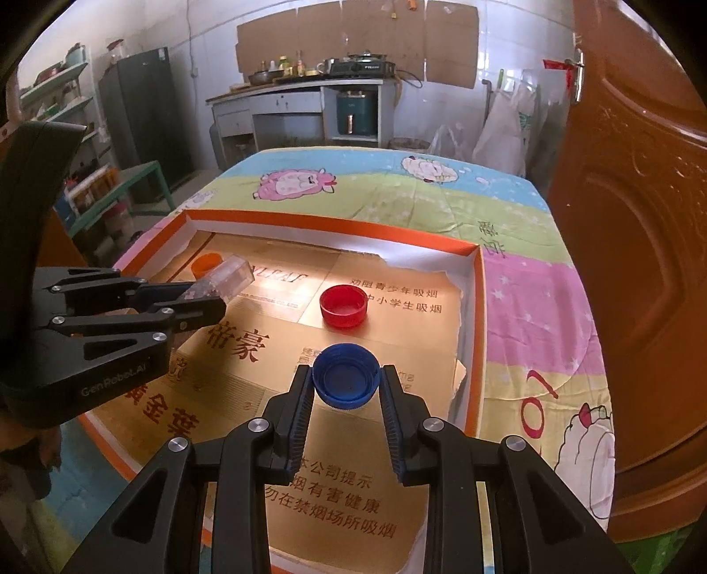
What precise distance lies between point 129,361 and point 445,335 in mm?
170

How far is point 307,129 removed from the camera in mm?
1611

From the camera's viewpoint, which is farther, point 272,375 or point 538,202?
point 538,202

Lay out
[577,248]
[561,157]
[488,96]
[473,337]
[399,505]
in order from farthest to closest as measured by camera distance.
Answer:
[488,96], [561,157], [577,248], [473,337], [399,505]

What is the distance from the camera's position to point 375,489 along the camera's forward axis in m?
0.113

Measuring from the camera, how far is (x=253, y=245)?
246 mm

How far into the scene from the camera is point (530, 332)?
0.172 m

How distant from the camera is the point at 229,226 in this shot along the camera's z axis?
25.3 centimetres

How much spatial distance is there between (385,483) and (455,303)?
125mm

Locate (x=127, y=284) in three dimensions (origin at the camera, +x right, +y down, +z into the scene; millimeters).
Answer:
(-142, -11, 132)

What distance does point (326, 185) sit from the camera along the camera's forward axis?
0.334 metres

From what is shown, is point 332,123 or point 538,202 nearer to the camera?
point 538,202

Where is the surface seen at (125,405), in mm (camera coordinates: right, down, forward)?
(-165, 76, 140)

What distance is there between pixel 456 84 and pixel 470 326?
6.272ft

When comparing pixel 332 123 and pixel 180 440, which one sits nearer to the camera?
pixel 180 440

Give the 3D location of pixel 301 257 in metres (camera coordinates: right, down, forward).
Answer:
(-0.041, -0.038, 0.229)

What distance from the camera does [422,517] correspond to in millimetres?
101

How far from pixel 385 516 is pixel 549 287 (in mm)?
228

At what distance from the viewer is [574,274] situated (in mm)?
210

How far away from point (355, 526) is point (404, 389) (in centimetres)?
8.1

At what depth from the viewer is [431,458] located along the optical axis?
0.221 ft

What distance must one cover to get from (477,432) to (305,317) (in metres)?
0.128

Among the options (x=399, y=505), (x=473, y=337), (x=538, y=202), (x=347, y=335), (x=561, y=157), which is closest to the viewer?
(x=399, y=505)
